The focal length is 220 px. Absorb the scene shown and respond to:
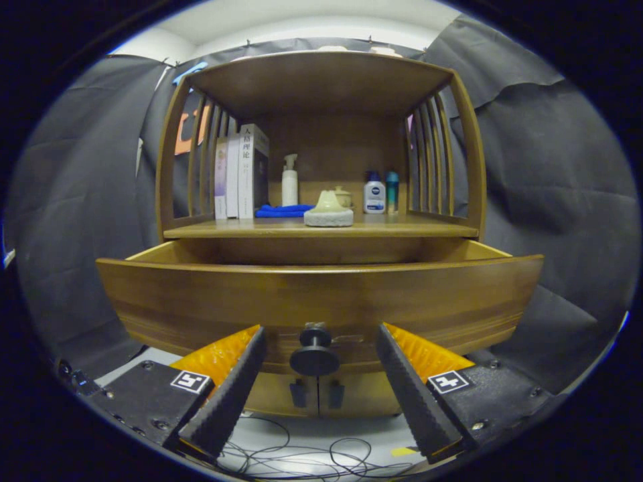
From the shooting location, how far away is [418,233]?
28.7cm

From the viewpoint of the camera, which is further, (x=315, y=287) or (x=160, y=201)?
(x=160, y=201)

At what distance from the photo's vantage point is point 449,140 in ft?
1.130

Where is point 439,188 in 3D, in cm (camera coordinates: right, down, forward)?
(25.8, -13.4, 41.2)

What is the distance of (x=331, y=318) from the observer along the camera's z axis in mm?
153

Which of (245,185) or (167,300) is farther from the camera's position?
(245,185)

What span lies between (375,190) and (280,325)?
52.4 centimetres

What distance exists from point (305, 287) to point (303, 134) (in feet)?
1.994

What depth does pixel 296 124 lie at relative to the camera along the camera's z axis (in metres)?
0.580

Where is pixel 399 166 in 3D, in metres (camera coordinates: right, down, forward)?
(0.242, -0.268, 0.604)

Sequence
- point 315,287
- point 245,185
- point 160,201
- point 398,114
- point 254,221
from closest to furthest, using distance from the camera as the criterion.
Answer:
point 315,287 → point 160,201 → point 254,221 → point 245,185 → point 398,114

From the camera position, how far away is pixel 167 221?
30.5 cm

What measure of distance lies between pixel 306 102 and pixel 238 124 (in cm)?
23.4

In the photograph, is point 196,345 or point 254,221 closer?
point 196,345

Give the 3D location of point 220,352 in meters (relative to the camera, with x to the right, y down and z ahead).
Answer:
(-0.060, 0.075, 0.101)

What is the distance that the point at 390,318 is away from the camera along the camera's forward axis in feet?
0.505

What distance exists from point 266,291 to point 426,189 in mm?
505

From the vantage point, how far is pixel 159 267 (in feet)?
0.475

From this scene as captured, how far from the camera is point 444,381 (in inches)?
2.36

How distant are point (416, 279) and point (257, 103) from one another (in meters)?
0.623

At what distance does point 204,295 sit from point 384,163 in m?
0.629

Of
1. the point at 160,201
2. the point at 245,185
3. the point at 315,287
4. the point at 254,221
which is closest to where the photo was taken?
the point at 315,287

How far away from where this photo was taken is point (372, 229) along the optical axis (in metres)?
0.291
